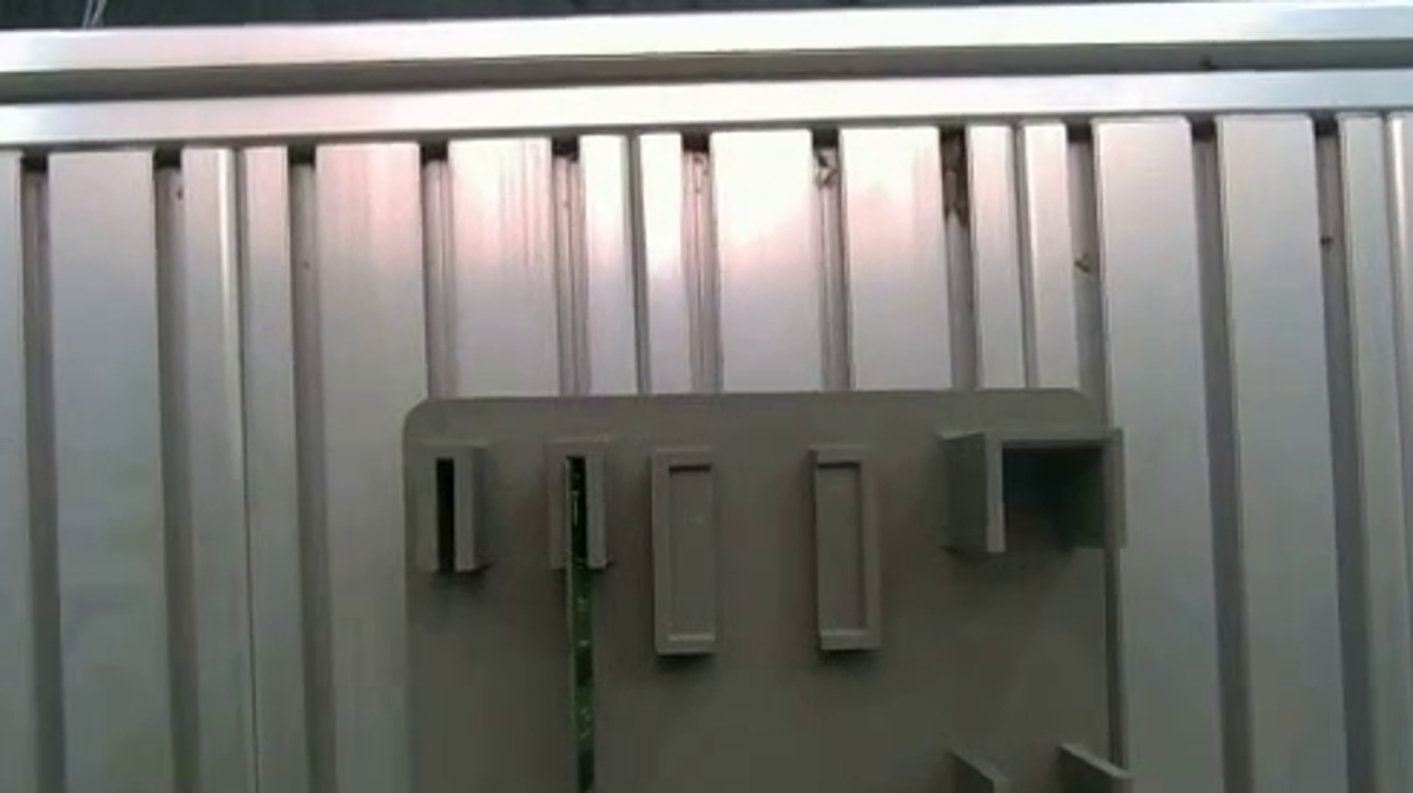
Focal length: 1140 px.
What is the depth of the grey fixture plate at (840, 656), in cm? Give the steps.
Real size ≈ 20.6 cm
Opposite edges: (414, 767), (1109, 755)
Size in pixels = √((1109 − 414)² + (767 − 755)²) = 695 px
Distance from the camera = focal length × real size ÷ size in pixels = 1140 × 20.6 ÷ 695 = 33.8 cm
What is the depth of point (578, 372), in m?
0.346
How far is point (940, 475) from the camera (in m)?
0.340
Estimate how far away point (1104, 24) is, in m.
0.351
